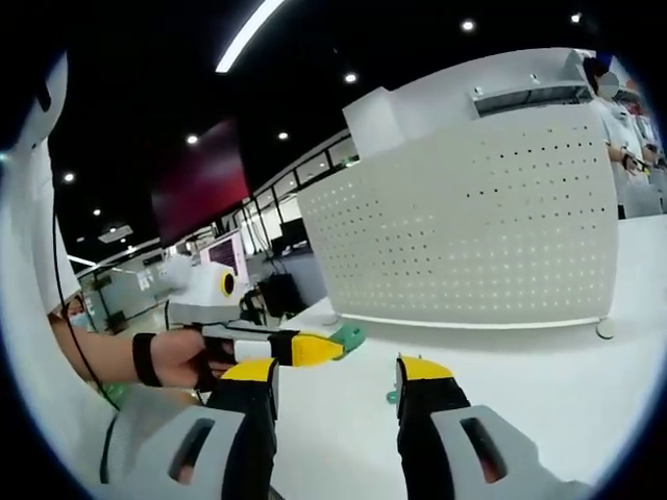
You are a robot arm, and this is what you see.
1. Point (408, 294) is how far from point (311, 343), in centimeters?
32.3 centimeters.
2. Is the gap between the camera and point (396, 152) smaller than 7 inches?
No.
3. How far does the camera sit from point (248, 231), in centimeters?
595.9 centimeters.
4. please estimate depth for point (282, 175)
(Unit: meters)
4.960 meters.
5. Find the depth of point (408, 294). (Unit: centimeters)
45.2 centimeters.
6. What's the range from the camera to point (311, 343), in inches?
7.1 inches.
